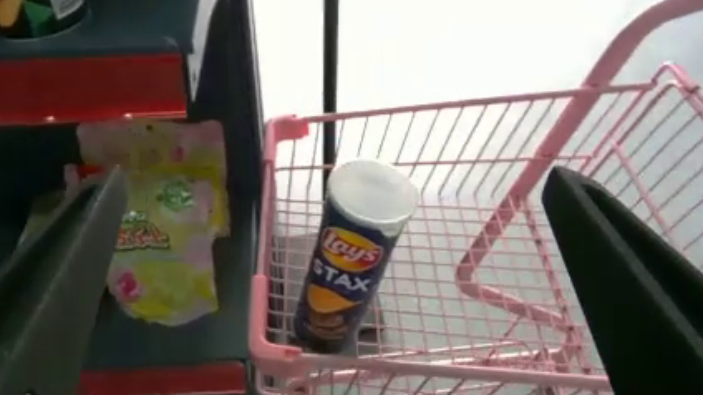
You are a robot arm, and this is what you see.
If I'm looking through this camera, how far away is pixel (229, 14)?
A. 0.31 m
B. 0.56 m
B.
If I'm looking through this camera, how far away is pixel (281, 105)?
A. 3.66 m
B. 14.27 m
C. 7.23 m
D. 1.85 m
D.
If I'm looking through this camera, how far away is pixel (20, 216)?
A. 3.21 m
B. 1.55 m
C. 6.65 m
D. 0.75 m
D.
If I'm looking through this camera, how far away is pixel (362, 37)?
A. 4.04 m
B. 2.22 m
B.
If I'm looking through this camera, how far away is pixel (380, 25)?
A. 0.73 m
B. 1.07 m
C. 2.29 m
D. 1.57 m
C.
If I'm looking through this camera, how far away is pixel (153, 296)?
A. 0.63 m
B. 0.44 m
A.
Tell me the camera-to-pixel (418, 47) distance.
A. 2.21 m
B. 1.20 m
A.
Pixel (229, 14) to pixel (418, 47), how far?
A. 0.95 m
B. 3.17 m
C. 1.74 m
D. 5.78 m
C.
